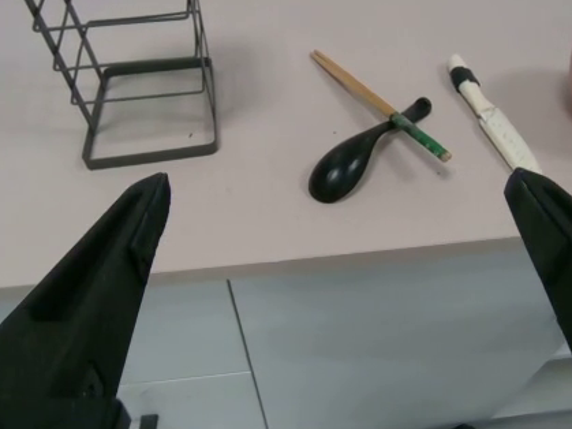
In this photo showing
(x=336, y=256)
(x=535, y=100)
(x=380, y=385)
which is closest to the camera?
(x=336, y=256)

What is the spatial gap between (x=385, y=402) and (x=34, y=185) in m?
0.51

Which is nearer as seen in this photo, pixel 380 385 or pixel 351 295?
pixel 351 295

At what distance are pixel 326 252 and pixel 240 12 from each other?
1.417ft

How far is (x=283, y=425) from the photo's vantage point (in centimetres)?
64.7

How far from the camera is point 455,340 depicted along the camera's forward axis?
1.563 ft

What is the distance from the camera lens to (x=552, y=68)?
1.563 ft

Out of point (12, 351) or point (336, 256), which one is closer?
point (12, 351)

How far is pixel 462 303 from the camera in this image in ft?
1.34

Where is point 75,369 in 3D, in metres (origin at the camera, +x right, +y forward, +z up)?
(-0.035, 0.075, -0.026)

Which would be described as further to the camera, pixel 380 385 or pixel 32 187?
pixel 380 385

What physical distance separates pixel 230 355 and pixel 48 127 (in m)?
0.29

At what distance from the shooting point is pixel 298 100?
0.45 meters

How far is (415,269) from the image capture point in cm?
35.3

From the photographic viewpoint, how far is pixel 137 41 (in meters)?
0.56

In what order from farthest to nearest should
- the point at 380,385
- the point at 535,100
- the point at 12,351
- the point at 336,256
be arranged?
the point at 380,385 > the point at 535,100 > the point at 336,256 > the point at 12,351

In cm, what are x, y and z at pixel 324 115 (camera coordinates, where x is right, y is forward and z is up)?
(3.7, 43.0, 9.6)

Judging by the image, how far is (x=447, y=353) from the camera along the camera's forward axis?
0.50 m

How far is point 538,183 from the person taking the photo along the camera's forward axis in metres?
0.11

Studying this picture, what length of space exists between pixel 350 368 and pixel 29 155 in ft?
1.29

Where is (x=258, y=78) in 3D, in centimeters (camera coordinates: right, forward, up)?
(-3.0, 48.6, 14.8)

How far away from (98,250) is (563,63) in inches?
21.76

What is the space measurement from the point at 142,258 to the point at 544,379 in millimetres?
981
